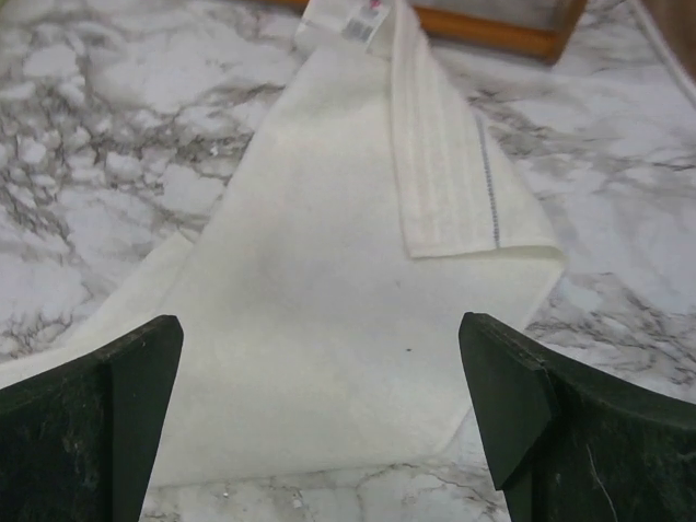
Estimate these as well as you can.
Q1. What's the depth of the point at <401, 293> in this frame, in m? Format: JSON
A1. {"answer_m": 0.365}

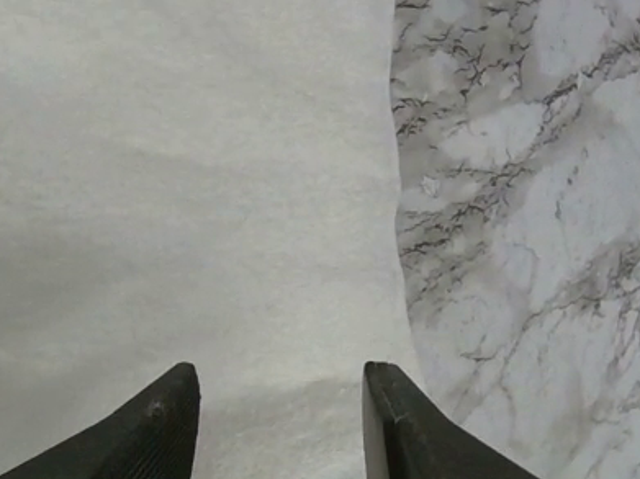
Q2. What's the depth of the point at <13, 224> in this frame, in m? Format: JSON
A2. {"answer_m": 0.176}

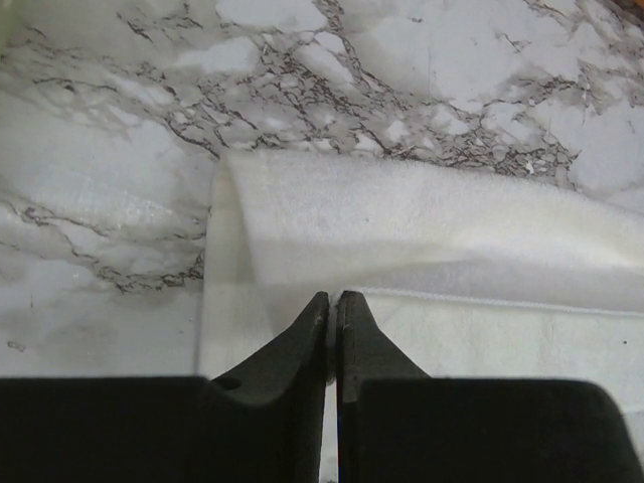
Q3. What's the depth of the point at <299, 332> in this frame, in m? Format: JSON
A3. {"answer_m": 0.105}

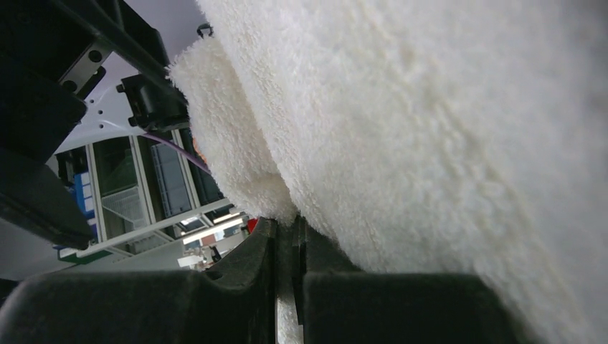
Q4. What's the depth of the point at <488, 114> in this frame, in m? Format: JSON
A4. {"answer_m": 0.042}

